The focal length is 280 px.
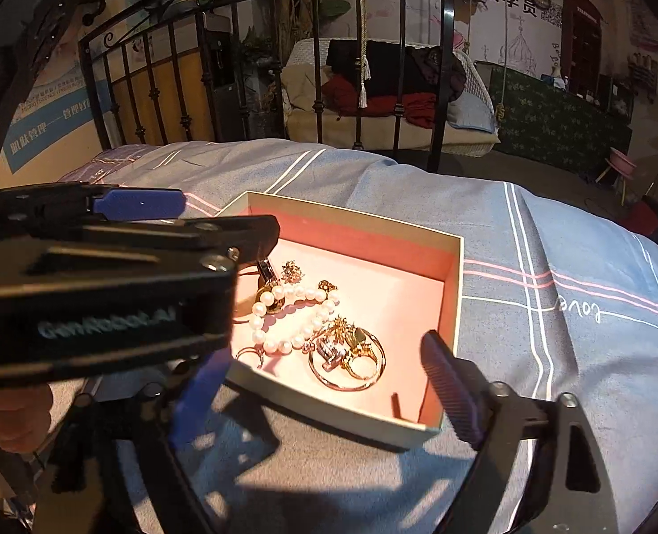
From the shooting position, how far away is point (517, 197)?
1.024 ft

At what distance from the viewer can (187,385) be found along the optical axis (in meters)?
0.069

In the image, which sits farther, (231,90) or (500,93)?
(500,93)

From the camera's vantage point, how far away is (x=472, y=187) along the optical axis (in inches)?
13.08

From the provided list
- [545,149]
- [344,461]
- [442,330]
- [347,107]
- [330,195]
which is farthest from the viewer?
[545,149]

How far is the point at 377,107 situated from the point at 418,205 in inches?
40.41

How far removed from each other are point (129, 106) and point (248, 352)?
3.439ft

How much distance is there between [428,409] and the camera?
0.426 ft

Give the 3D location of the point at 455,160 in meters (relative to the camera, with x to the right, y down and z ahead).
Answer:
(0.852, -0.708, 1.607)

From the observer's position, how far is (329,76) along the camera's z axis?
49.38 inches

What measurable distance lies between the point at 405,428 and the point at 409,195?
10.80 inches

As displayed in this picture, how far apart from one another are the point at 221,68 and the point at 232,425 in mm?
1454

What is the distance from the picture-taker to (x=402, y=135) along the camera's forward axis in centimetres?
110.0

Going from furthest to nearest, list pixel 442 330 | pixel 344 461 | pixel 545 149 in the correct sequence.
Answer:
pixel 545 149
pixel 442 330
pixel 344 461

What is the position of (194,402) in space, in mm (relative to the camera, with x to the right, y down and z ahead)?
(-39, 40, 67)

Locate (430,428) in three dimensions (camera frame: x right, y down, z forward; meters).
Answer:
(0.044, 0.070, 0.098)

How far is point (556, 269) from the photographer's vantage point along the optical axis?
0.701 ft

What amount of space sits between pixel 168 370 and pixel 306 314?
0.111 meters

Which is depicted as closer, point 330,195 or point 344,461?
point 344,461

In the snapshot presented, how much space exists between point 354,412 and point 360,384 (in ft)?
0.195

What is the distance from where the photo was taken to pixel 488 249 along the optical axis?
24.9cm

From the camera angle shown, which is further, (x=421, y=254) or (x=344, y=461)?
(x=421, y=254)

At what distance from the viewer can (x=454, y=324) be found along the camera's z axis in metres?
0.142
